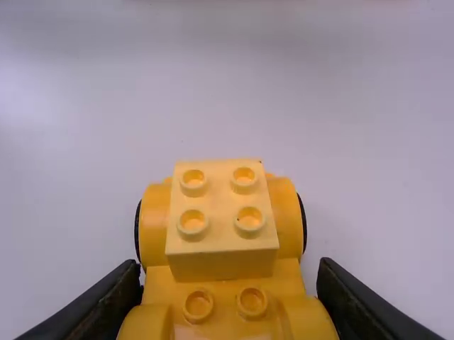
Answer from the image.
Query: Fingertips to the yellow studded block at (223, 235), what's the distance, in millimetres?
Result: 25 millimetres
